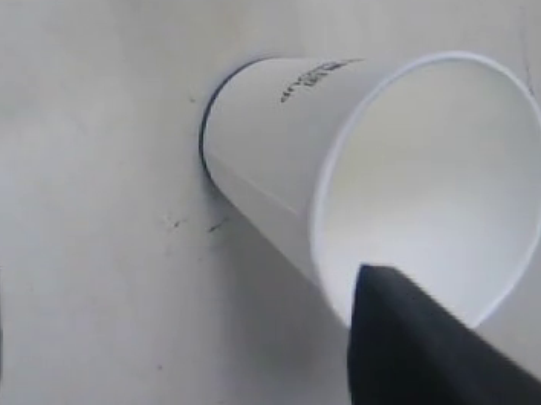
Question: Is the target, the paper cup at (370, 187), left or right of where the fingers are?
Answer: Right.

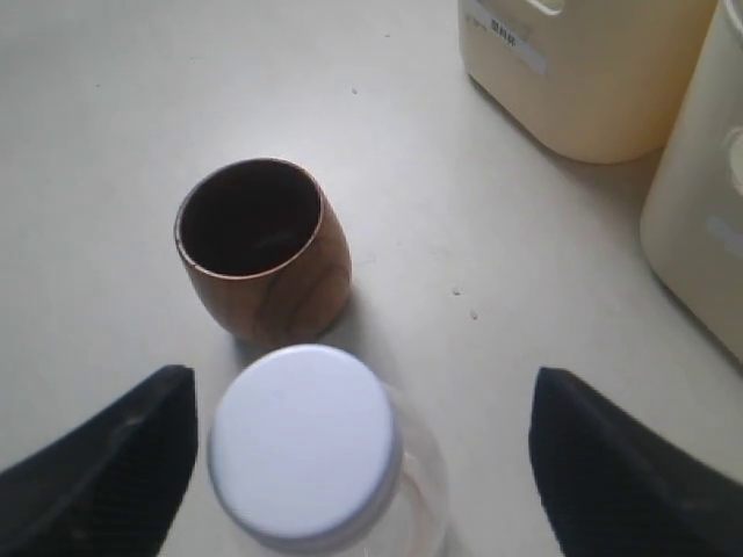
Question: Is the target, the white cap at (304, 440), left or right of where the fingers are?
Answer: Left.

